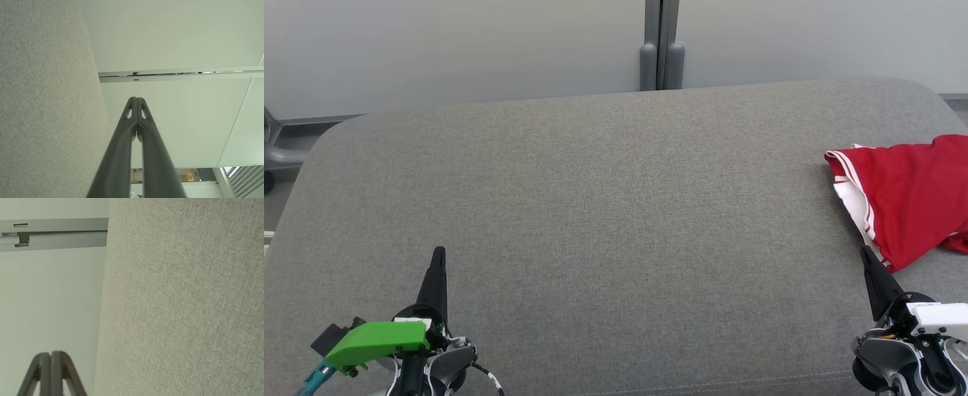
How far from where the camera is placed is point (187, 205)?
9.84 inches

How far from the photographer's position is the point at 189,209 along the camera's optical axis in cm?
24.8

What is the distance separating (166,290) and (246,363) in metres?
0.098

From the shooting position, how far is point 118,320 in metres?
0.398

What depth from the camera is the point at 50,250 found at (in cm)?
79.5

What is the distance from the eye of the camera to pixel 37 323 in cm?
86.0

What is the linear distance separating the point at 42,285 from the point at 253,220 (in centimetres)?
69.5

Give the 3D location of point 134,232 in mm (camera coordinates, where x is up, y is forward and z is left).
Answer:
(66, 343, -1)

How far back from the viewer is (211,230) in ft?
0.744

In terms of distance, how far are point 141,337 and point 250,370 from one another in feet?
0.461

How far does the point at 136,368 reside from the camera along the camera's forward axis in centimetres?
34.1

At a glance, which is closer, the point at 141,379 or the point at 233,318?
the point at 233,318

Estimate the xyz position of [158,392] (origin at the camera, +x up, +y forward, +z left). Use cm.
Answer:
(-8.8, 29.6, -2.4)

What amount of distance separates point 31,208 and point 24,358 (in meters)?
0.436

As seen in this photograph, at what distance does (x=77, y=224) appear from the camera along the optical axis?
0.801 m

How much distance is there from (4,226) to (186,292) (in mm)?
619

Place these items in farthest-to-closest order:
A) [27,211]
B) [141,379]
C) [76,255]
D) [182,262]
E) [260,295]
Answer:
[76,255] → [27,211] → [141,379] → [182,262] → [260,295]

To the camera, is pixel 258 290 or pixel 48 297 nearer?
pixel 258 290

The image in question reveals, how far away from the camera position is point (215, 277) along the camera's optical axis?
0.224 m

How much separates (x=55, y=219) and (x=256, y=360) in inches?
26.53

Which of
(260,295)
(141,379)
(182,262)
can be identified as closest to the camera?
(260,295)

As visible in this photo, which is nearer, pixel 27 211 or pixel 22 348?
pixel 27 211

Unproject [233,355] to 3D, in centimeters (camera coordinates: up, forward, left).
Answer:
(-3.7, 21.0, -6.0)
